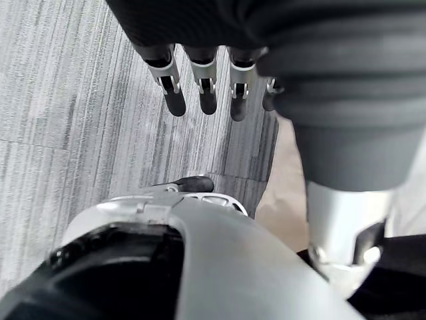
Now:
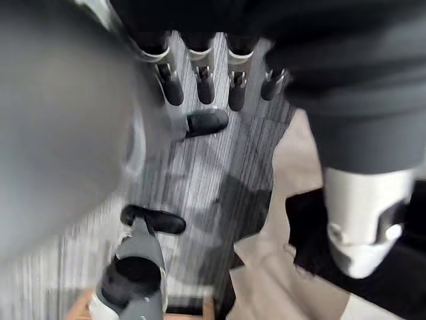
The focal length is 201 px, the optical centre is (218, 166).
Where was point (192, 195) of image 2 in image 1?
hidden
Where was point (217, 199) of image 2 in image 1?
hidden
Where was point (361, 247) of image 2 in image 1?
on the gripper
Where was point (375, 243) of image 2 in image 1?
on the gripper
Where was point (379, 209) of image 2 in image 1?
on the gripper
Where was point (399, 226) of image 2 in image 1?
on the gripper
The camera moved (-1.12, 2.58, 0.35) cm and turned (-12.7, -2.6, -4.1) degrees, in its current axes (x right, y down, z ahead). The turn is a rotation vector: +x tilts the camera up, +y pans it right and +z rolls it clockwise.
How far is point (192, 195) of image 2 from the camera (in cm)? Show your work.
Match in image 1: hidden, so can't triangulate
Depth: about 66.2 cm
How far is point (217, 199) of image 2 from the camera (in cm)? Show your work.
Match in image 1: hidden, so can't triangulate
Depth: about 66.9 cm
